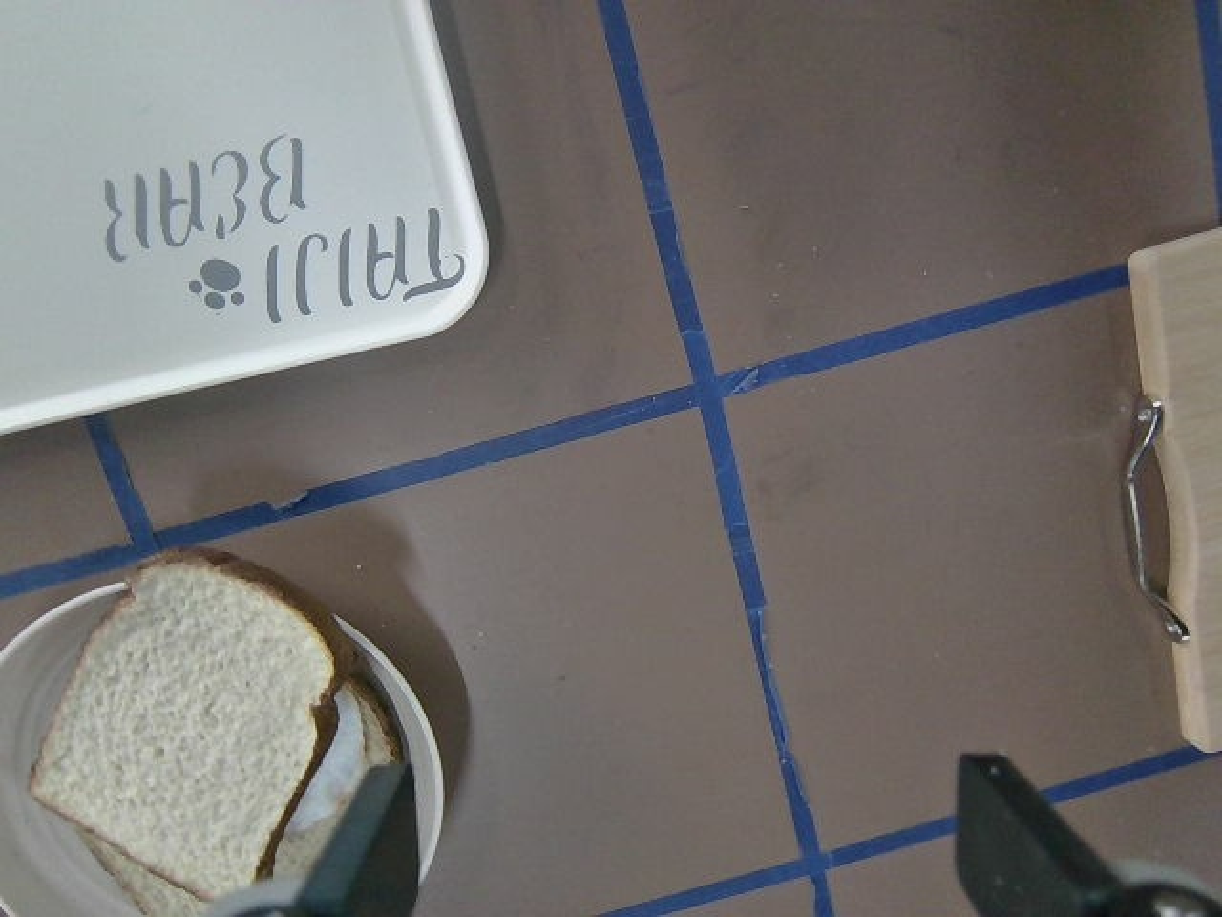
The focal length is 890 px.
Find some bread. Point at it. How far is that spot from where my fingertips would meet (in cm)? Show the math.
Where the fingertips would meet: at (680, 778), depth ≈ 16.0 cm
Bread: at (193, 726), depth ≈ 34.7 cm
Ahead = object depth - fingertip depth = 34.7 - 16.0 = 18.7 cm
Right of the fingertips ≈ -17.6 cm
Down from the fingertips ≈ 4.7 cm
Distance = √(ahead² + right² + down²) = √(18.7² + (-17.6)² + 4.7²) = 26.1 cm
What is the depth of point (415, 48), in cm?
33.9
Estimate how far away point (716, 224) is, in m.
0.364
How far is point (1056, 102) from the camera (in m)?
0.365
